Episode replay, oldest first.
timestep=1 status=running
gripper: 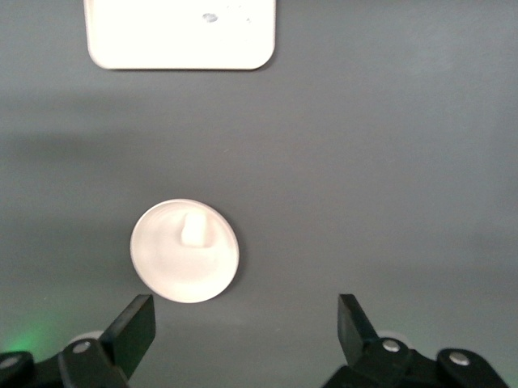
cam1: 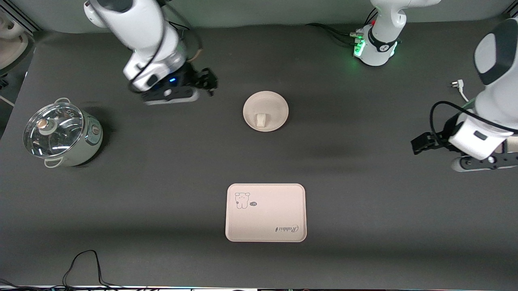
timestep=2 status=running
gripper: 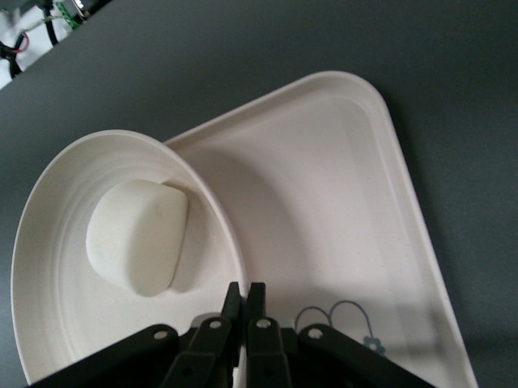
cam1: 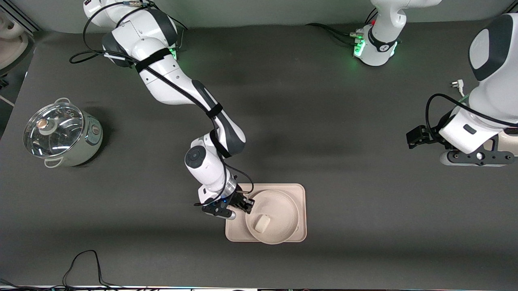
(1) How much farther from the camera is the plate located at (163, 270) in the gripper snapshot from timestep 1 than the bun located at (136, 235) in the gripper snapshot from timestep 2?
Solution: 16.6 inches
